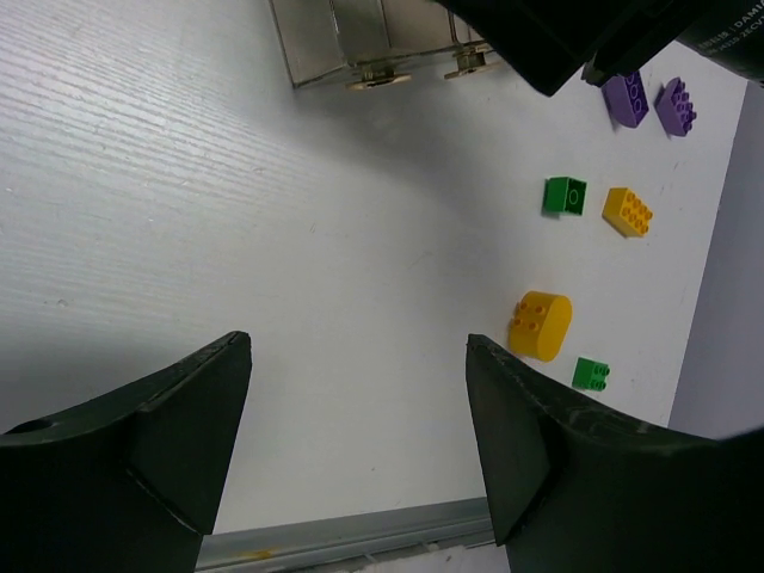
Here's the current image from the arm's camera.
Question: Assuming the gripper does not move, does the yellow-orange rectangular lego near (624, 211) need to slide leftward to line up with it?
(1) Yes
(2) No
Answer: (1) Yes

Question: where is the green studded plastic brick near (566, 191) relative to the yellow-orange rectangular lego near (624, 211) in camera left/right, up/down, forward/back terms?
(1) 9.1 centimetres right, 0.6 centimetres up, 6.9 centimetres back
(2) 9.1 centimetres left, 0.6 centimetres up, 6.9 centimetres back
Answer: (2) 9.1 centimetres left, 0.6 centimetres up, 6.9 centimetres back

